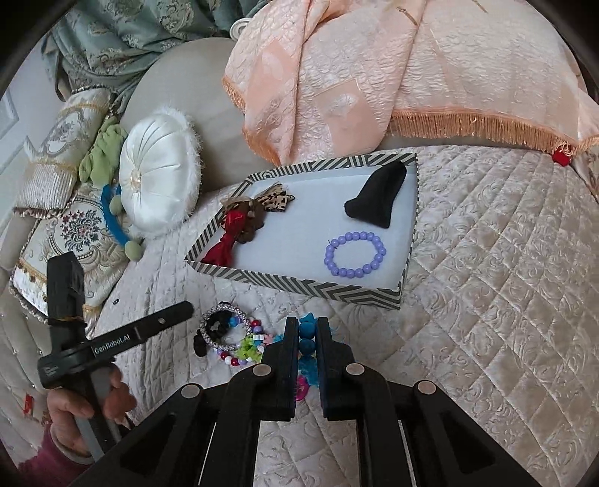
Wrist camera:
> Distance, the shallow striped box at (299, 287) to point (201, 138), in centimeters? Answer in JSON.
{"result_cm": 54.2}
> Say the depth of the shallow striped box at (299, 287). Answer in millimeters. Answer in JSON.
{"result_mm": 233}
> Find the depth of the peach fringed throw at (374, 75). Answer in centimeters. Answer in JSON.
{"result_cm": 26.2}
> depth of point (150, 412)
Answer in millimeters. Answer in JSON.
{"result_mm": 223}
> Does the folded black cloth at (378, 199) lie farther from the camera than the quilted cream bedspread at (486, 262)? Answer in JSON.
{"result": true}
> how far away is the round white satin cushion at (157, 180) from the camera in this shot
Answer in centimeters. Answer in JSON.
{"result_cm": 47.4}
